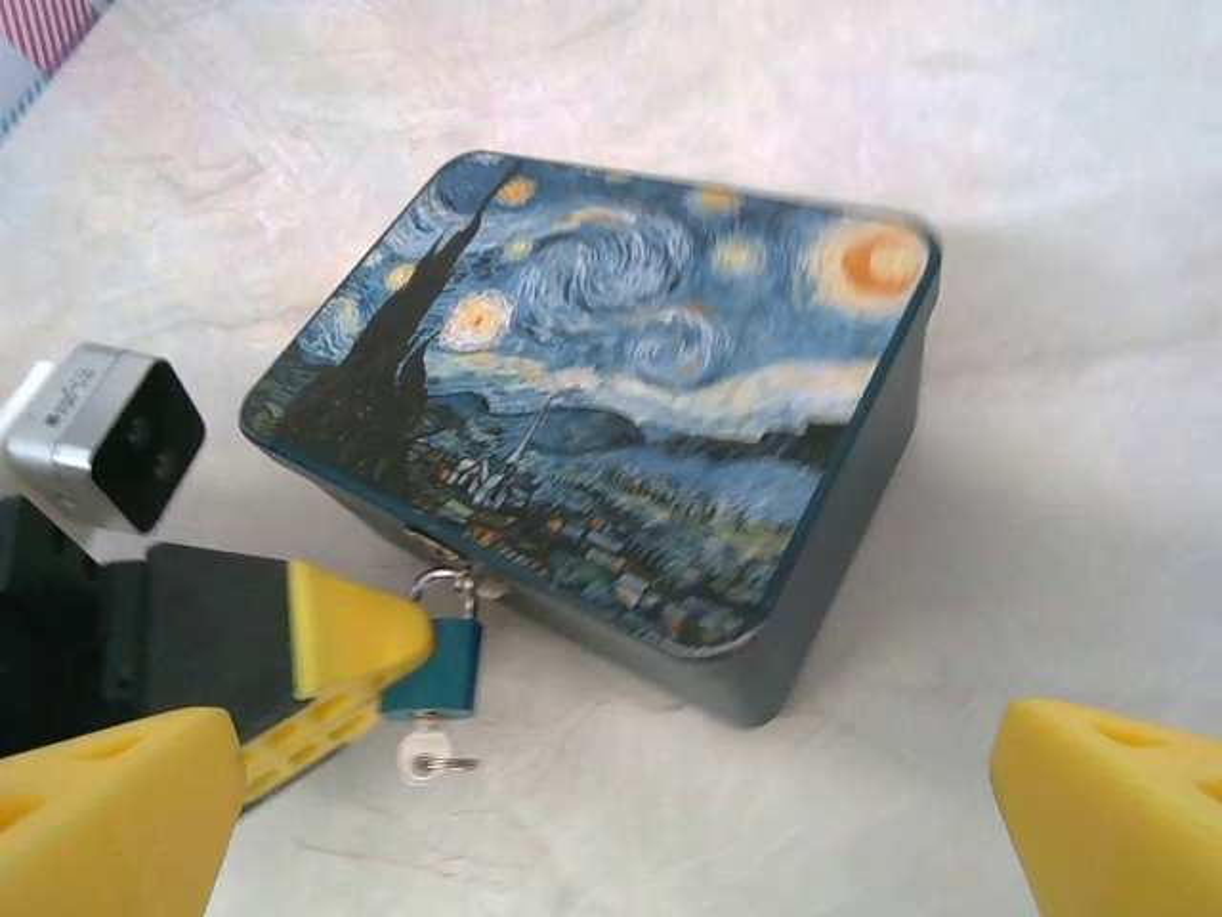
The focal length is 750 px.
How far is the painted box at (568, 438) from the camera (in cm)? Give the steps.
Actual size ≈ 12.7 cm
Edge pixels: (500, 581), (691, 184)
Size in pixels = √((691 − 500)² + (581 − 184)²) = 441 px
Distance from the camera = focal length × actual size ÷ size in pixels = 750 × 12.7 ÷ 441 = 21.6 cm
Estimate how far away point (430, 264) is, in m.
0.24
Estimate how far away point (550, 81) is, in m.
0.40
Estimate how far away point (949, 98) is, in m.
0.30
